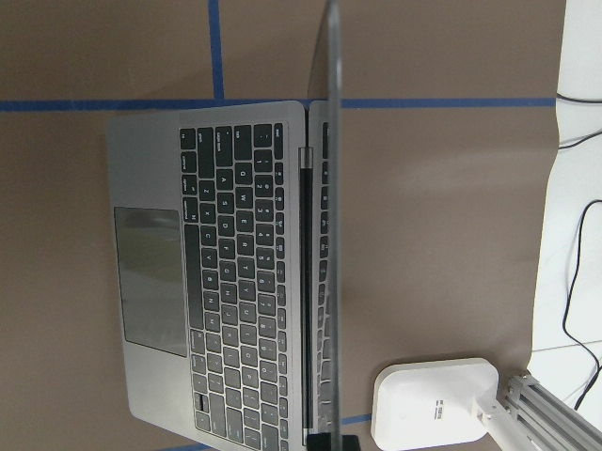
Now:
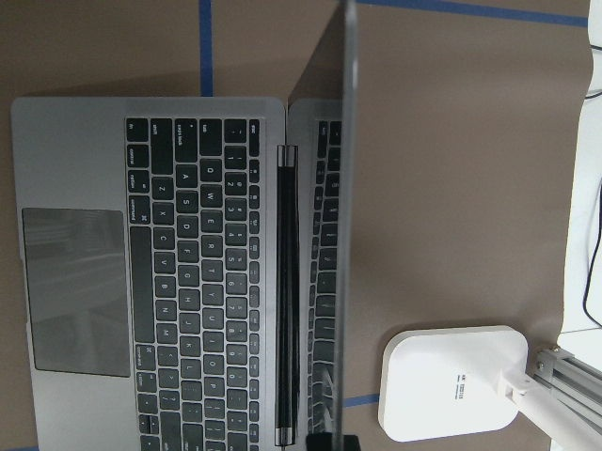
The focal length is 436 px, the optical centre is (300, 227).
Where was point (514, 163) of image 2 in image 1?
[487, 226]
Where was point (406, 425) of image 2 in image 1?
[394, 438]
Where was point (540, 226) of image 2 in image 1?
[511, 276]
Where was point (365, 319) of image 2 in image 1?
[360, 356]
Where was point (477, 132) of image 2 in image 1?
[455, 202]
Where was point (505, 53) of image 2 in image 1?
[480, 136]
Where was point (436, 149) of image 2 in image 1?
[419, 219]
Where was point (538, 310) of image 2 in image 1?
[509, 344]
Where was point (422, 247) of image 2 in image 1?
[408, 297]
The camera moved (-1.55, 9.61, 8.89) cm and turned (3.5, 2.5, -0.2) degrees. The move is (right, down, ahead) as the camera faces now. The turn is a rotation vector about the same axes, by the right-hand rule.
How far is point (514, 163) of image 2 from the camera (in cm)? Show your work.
Match in image 1: (487, 226)
Lens distortion: small
With the camera's turn undone = (487, 226) rotated by (-3.5, -2.5, 0.2) degrees = (465, 253)
Parallax in y = 253 - 163 = 90 px
Pixels from centre = 253 - 227 = 26 px
Depth = (focal length · move down - pixels from centre · move ahead) / parallax = (436 · 9.61 - 26 · 8.89) / 90 = (4189.96 - 231.14) / 90 = 3958.82 / 90 = 44.0 cm
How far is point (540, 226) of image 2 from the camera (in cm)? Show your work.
Match in image 1: (511, 276)
Lens distortion: small
With the camera's turn undone = (511, 276) rotated by (-3.5, -2.5, 0.2) degrees = (489, 303)
Parallax in y = 303 - 226 = 77 px
Pixels from centre = 303 - 227 = 76 px
Depth = (focal length · move down - pixels from centre · move ahead) / parallax = (436 · 9.61 - 76 · 8.89) / 77 = (4189.96 - 675.64) / 77 = 3514.32 / 77 = 45.6 cm
